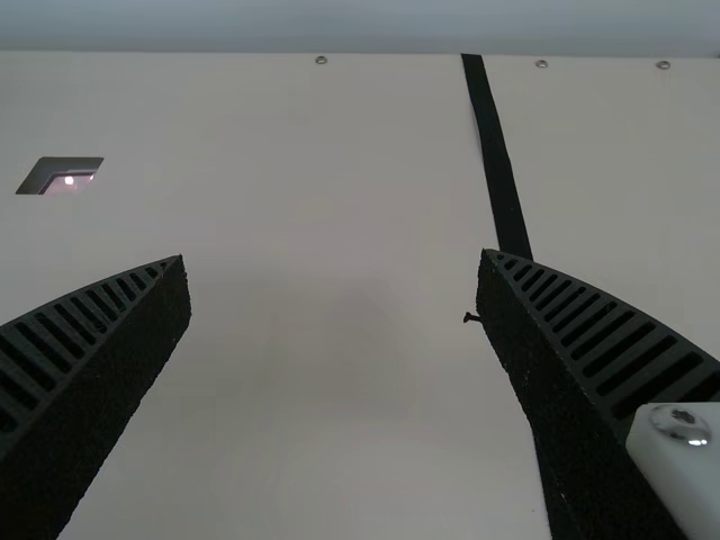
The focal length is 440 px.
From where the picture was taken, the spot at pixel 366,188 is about 39 cm away.
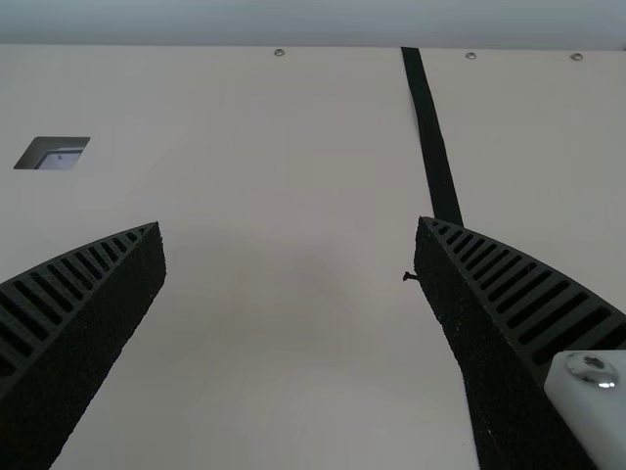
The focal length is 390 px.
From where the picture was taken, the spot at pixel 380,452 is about 23 cm away.
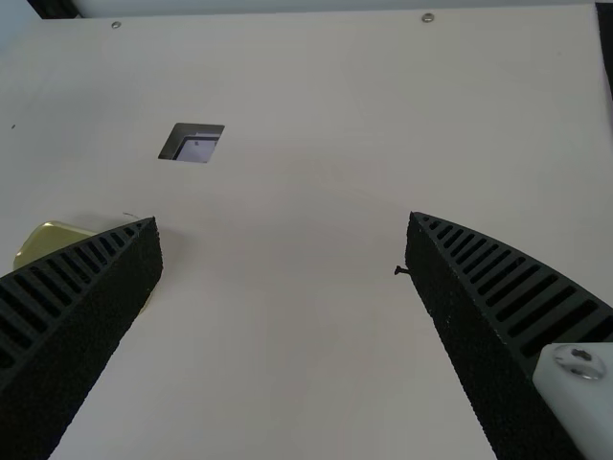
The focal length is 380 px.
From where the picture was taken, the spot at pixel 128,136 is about 42 cm away.
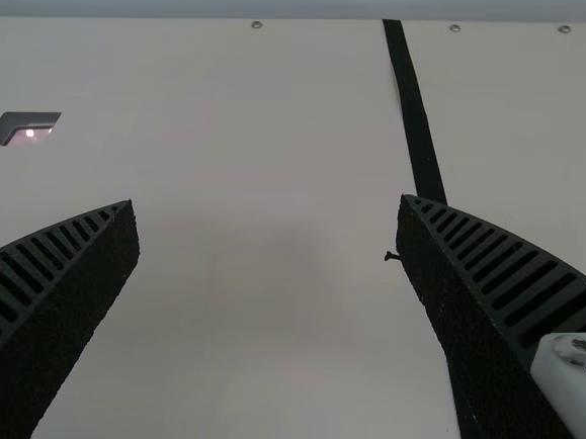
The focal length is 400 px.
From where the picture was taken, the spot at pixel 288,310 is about 28 cm away.
